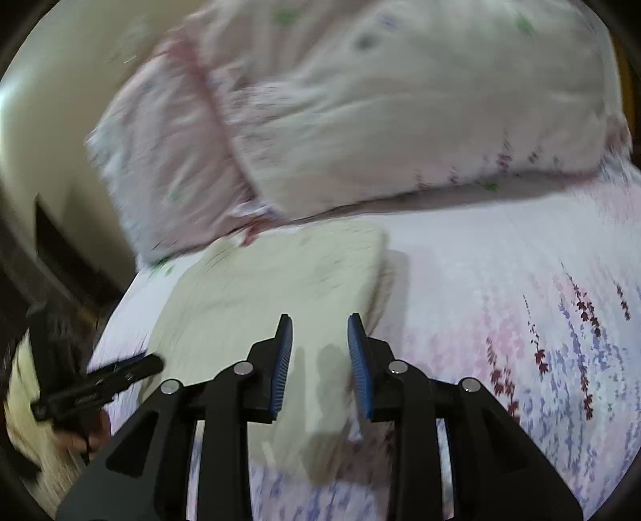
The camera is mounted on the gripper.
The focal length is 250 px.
Is the spot at pixel [381, 295] nearer to the point the photo was taken from than the spot at pixel [164, 255]?
=> Yes
quick check: the spot at pixel [307, 191] or the spot at pixel [329, 98] closer to cam?
=> The spot at pixel [329, 98]
How far is the spot at pixel [197, 93] from me, looking through this camera, in millimetres? No need to be exact.
=> 271 millimeters
Camera-to-spot at pixel [295, 271] range, in millimetres? No need to be exact.
=> 207 millimeters
